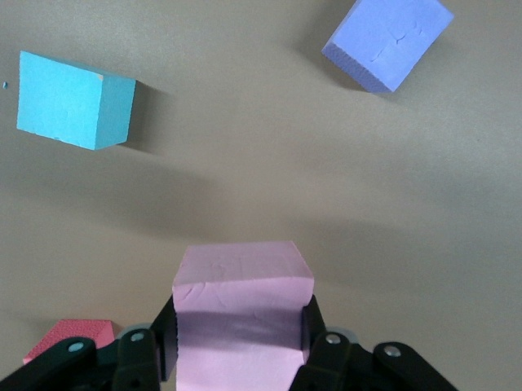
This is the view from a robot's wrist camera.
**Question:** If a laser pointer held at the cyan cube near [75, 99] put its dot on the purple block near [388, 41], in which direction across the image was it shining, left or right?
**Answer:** right

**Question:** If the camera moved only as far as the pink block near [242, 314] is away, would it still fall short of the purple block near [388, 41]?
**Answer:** yes

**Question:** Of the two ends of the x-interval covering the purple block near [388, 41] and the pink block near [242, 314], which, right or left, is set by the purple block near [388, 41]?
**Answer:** right

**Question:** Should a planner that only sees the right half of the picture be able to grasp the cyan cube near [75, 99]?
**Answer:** no

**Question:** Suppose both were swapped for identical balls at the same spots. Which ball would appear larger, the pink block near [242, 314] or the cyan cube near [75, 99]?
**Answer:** the pink block

